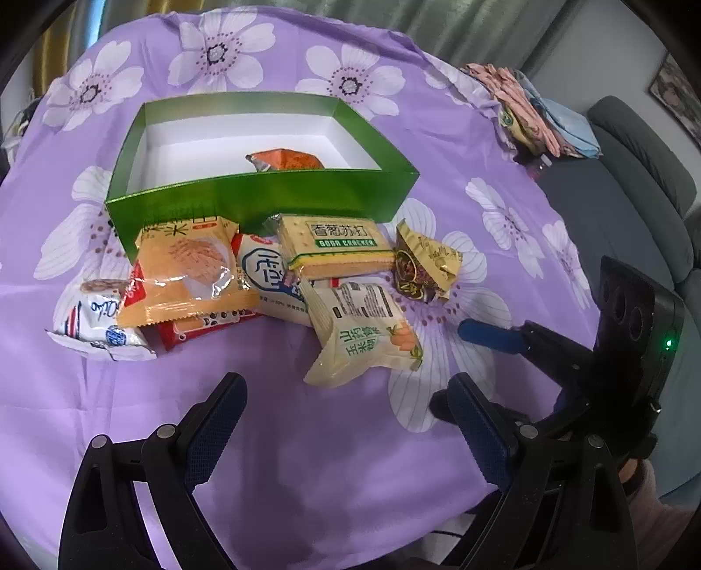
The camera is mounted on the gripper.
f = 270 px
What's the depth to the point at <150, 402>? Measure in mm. About 126 mm
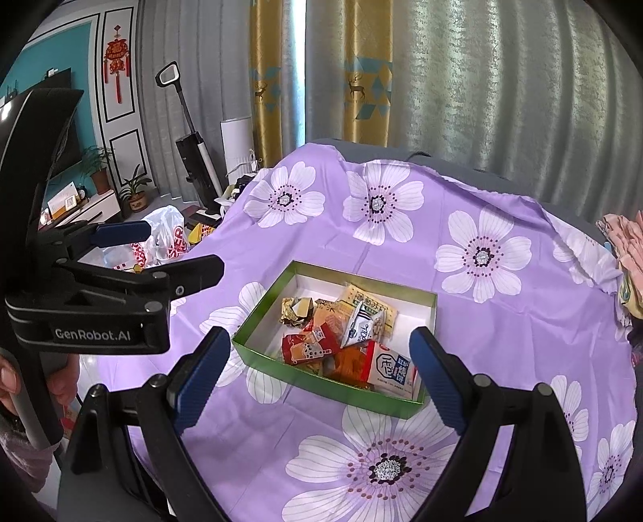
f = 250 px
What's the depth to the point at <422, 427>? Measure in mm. About 268 mm
